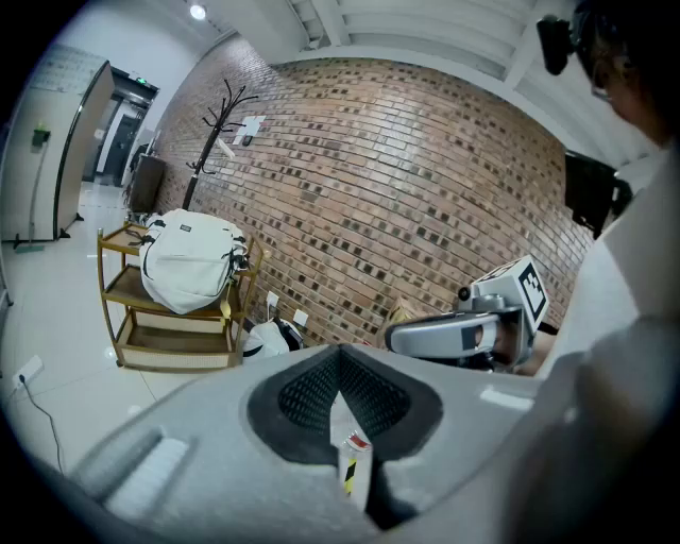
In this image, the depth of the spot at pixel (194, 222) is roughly 52cm.
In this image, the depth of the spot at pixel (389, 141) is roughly 76cm.
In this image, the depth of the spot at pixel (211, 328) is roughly 86cm.
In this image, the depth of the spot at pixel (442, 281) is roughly 76cm.
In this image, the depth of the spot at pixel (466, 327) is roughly 11cm.
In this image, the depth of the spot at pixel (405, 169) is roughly 76cm.
